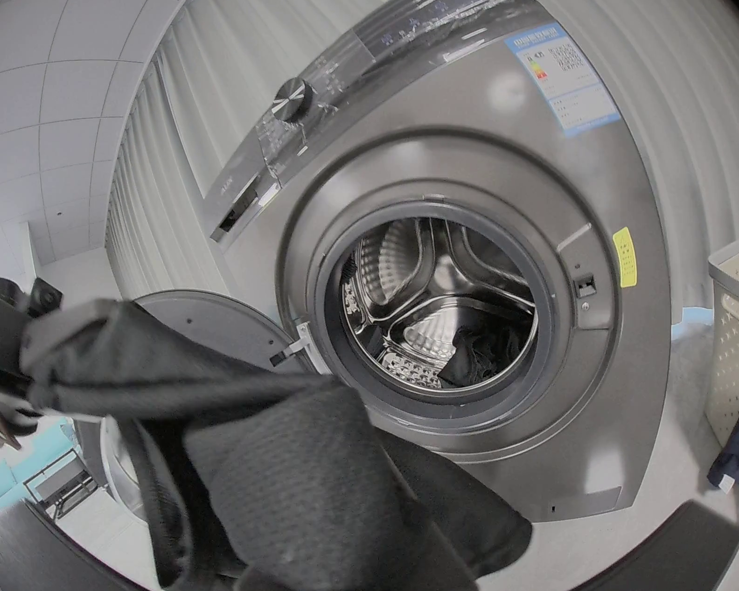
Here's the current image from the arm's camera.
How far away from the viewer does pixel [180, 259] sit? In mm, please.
1373 mm
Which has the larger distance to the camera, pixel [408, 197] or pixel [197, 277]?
pixel [197, 277]
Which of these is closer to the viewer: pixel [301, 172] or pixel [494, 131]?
pixel [494, 131]
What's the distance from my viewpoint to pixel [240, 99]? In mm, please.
832 mm
